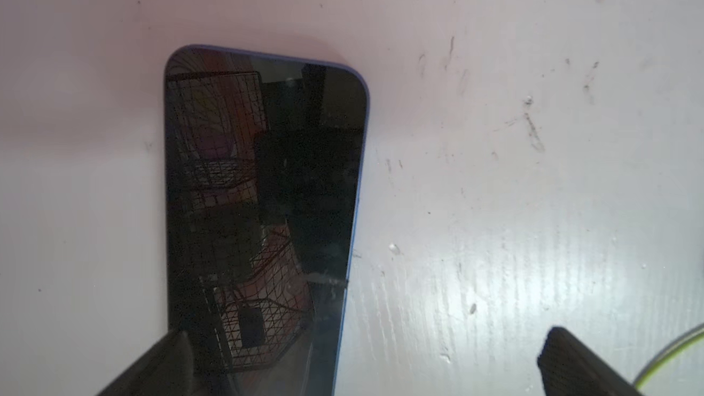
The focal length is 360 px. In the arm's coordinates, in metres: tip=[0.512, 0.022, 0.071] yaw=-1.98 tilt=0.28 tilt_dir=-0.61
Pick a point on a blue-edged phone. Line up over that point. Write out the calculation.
Blue-edged phone: pixel (262, 223)
Going straight down, the gripper lands at: (356, 258)
Error right in the picture: about -0.035 m
Error up in the picture: about 0.016 m
Picture right, in the arm's axes = (cos(yaw), sin(yaw)) = (cos(-1.98), sin(-1.98)) = (-0.398, -0.917)
Picture up, in the arm's axes = (-sin(yaw), cos(yaw)) = (0.917, -0.398)
Move = error right * picture right + error up * picture up = -0.035 * (-0.398, -0.917) + 0.016 * (0.917, -0.398) = (0.029, 0.026) m
Goal = tip + move = (0.512, 0.022) + (0.029, 0.026) = (0.541, 0.048) m
Distance to move = sqrt(0.029^2 + 0.026^2) = 0.039 m
Already lined up (within 0.02 m)? 0.039 >= 0.02, so no
